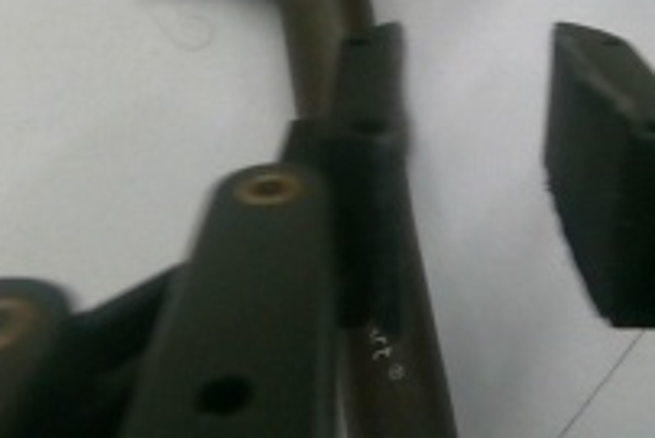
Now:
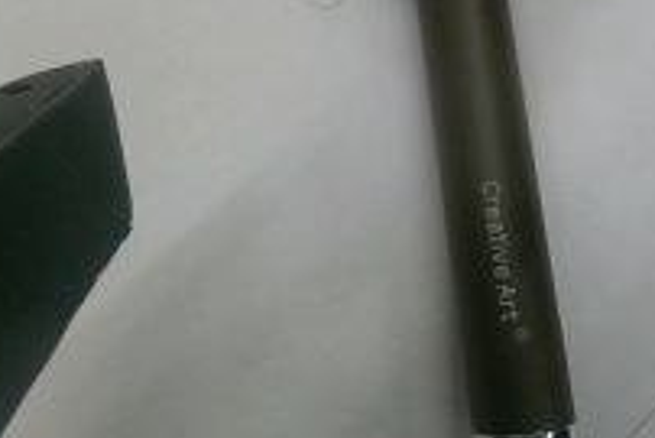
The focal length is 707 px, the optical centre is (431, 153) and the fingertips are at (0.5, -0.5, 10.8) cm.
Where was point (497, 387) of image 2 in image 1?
[373, 430]
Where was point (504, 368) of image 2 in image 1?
[380, 409]
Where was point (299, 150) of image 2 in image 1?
[171, 196]
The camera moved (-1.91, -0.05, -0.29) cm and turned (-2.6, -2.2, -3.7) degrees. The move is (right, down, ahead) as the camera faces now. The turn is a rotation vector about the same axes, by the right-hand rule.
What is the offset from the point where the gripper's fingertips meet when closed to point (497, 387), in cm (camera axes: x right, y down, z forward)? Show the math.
Same point in image 1: (373, 430)
Lens distortion: small
With the camera's turn undone = (373, 430) rotated by (2.6, 2.2, 3.7) degrees = (385, 390)
Shift in x = 385 - 497 = -112 px
Pixels from centre = 385 - 431 = -46 px
Depth = (focal length * move right - pixels from centre * move ahead) / shift = (707 * (-1.91) - (-46) * (-0.29)) / (-112) = (-1350.37 - 13.34) / (-112) = -1363.71 / (-112) = 12.2 cm
Right of the camera = (x - centre x) * depth / focal length = (497 - 431) * 12.2 / 707 = 1.1 cm
Down from the camera = (y - centre y) * depth / focal length = (387 - 153) * 12.2 / 707 = 4.0 cm
Offset = (right, down, depth) - fingertips = (1.1, 4.0, 12.2) - (0.5, -0.5, 10.8) = (0.6, 4.5, 1.4) cm
If I closed now, would that point be between the fingertips? no
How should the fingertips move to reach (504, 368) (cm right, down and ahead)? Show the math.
Same point in image 1: (380, 409)
Lens distortion: small
With the camera's turn undone = (380, 409) rotated by (2.6, 2.2, 3.7) degrees = (393, 370)
Shift in x = 393 - 504 = -111 px
Pixels from centre = 393 - 431 = -38 px
Depth = (focal length * move right - pixels from centre * move ahead) / shift = (707 * (-1.91) - (-38) * (-0.29)) / (-111) = (-1350.37 - 11.02) / (-111) = -1361.39 / (-111) = 12.3 cm
Right of the camera = (x - centre x) * depth / focal length = (504 - 431) * 12.3 / 707 = 1.3 cm
Down from the camera = (y - centre y) * depth / focal length = (368 - 153) * 12.3 / 707 = 3.7 cm
Offset = (right, down, depth) - fingertips = (1.3, 3.7, 12.3) - (0.5, -0.5, 10.8) = (0.8, 4.2, 1.5) cm
If I closed now, would that point be between the fingertips? no
